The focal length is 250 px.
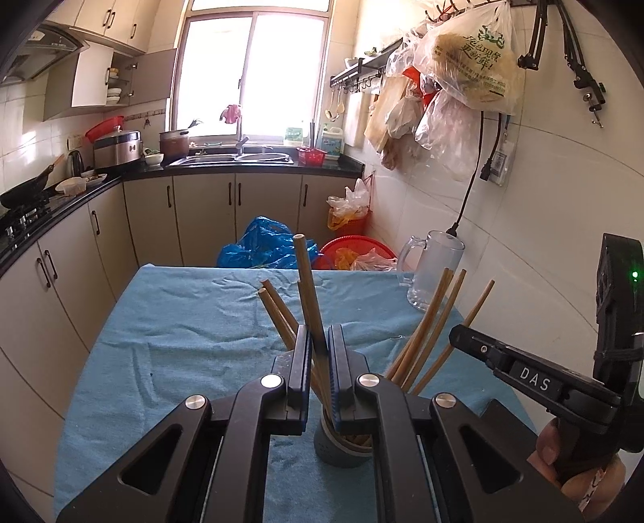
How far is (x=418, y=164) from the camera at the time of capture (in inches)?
32.04

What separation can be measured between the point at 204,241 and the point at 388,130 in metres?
1.167

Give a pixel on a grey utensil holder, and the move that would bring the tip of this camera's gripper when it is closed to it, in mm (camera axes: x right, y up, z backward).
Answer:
(342, 451), offset (20, -127, -44)

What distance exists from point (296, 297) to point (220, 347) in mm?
177

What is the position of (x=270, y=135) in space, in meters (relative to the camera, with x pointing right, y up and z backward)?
(-0.381, 1.013, -1.668)

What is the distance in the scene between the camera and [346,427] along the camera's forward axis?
0.223 feet

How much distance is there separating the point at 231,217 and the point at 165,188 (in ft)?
1.434

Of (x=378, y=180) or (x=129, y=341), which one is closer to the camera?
(x=129, y=341)

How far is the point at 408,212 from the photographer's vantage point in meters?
0.911

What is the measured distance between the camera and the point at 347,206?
1174mm

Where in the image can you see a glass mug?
[435, 270]

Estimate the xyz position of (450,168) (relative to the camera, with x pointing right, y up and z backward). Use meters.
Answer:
(0.345, 0.264, -0.553)

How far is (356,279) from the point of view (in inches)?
21.44

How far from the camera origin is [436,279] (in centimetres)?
44.8

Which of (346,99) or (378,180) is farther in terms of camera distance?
(346,99)

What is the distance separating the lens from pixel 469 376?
33.5 centimetres

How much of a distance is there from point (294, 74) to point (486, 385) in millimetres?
2064

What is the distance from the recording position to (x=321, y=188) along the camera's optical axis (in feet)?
4.452

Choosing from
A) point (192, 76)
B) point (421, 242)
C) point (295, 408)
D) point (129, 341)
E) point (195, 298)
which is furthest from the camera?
point (192, 76)
